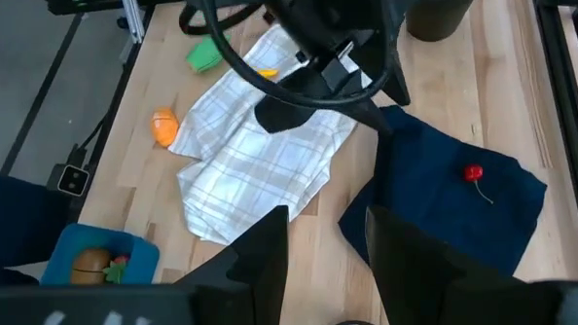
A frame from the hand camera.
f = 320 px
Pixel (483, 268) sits 6.2 cm from the camera.
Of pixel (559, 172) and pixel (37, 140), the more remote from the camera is pixel (37, 140).
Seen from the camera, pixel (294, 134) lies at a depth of 47.2 cm.
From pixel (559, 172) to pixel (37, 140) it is 242.1 cm.
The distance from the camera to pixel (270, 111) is 24.5 cm.
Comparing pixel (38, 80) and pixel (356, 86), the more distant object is pixel (38, 80).
